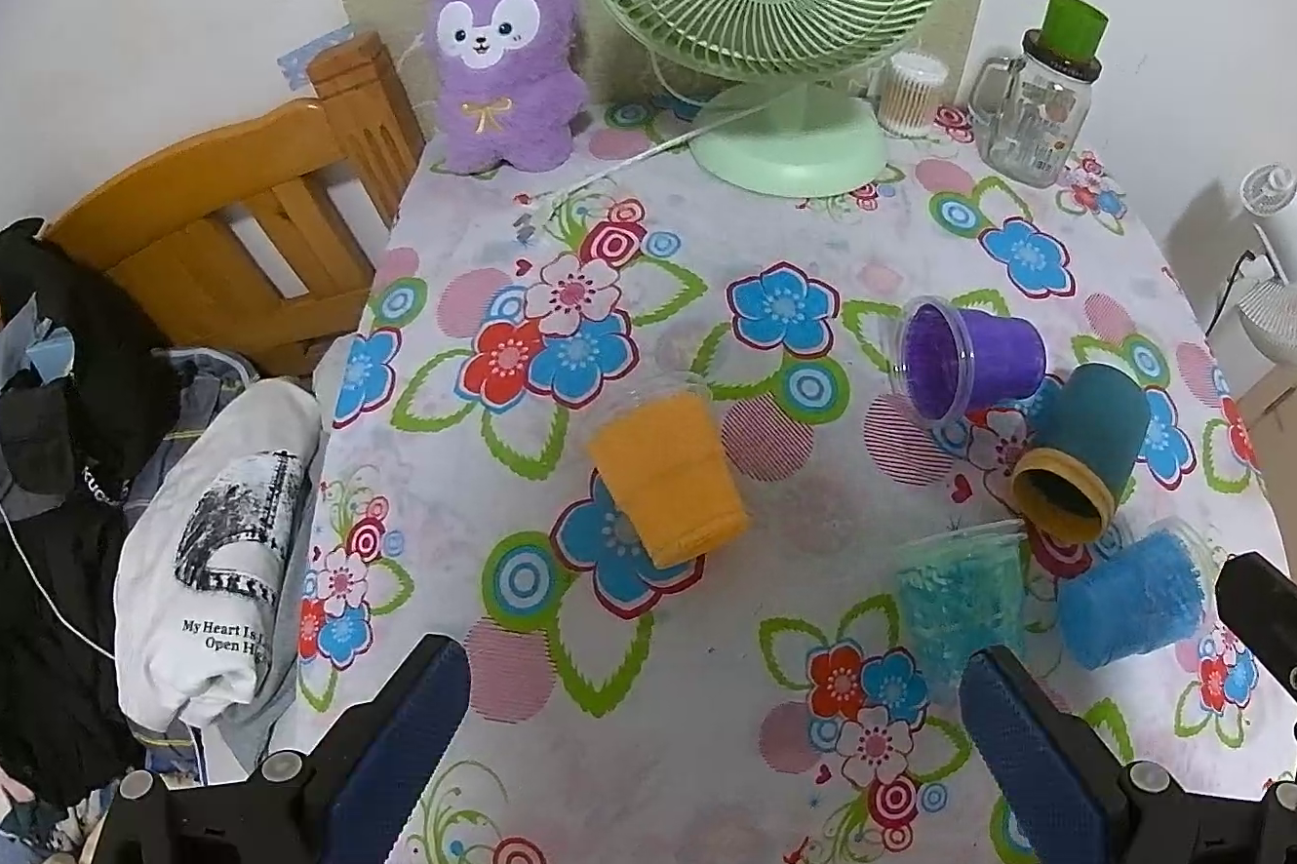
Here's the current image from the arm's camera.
Would a hand coming straight in from the left edge of the frame pass the cotton-swab jar's horizontal position before reaching the blue cup located at [1135, 595]'s?

Yes.

After a horizontal flip of the image, would the purple cup located at [974, 361] sit on the left side of the purple plush toy?

Yes.

If the arm drove the camera straight at either of the blue cup located at [1135, 595] or the purple plush toy at the same speed, which would leave less time to stop before impact?

The blue cup.

For a person standing where the camera is and facing the same way, which hand, right or left, is farther from the cotton-swab jar?

Left.

To retreat from the purple cup located at [974, 361], should a gripper at the image's centre head left or right in the picture?

Left.

If someone said the cotton-swab jar is nearer the camera than the blue cup located at [1135, 595], would they be right or wrong?

Wrong.

